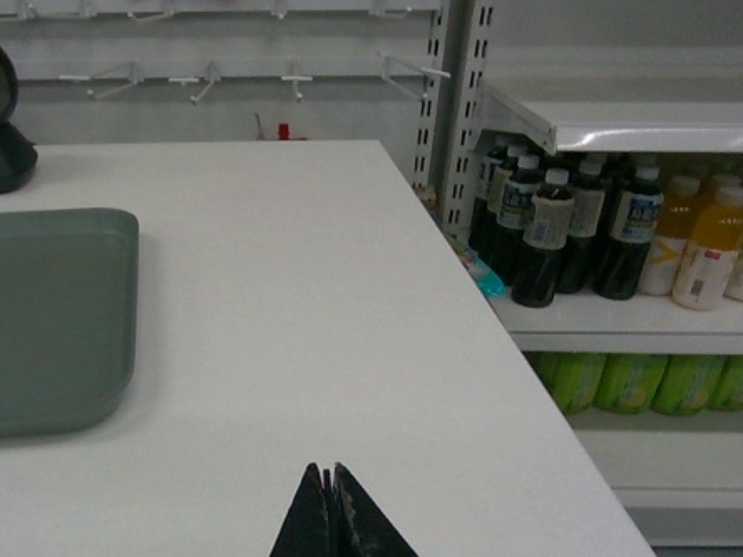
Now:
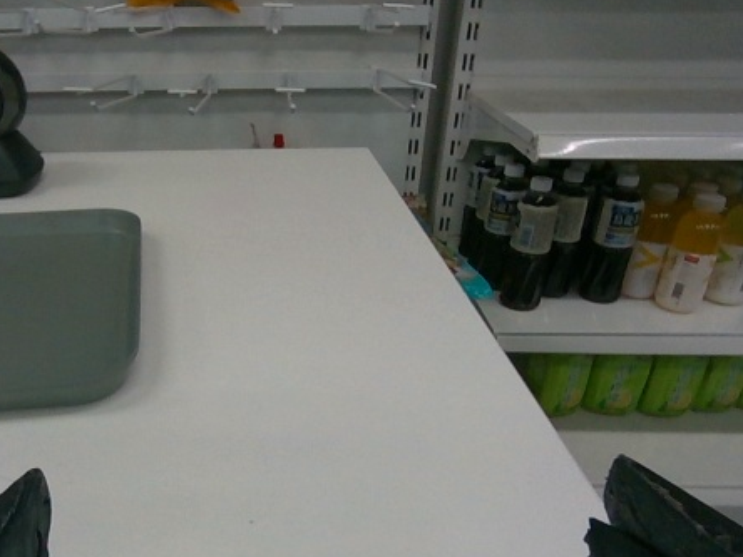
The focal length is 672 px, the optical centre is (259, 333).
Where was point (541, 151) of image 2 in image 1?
[559, 143]
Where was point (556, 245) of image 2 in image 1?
[571, 239]
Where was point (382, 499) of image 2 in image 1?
hidden
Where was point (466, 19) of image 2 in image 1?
[479, 3]
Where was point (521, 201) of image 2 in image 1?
[535, 194]
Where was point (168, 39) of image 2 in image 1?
[169, 24]
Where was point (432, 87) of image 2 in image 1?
[444, 75]
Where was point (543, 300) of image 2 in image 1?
[556, 296]
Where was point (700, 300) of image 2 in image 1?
[719, 297]
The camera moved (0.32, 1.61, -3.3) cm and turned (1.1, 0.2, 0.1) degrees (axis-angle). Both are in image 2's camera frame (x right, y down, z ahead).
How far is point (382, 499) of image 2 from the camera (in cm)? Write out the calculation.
Match in image 1: hidden, so can't triangulate
Depth by eye ≈ 29.3 cm
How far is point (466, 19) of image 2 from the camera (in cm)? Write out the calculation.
Match in image 1: (479, 3)
Lens distortion: small
Corrected for the turn = (479, 3) rotated by (-1.1, -0.2, -0.1) degrees = (474, 19)
Shift in x = 474 − 466 = 8 px, too small to triangulate
Depth by eye ≈ 112.5 cm
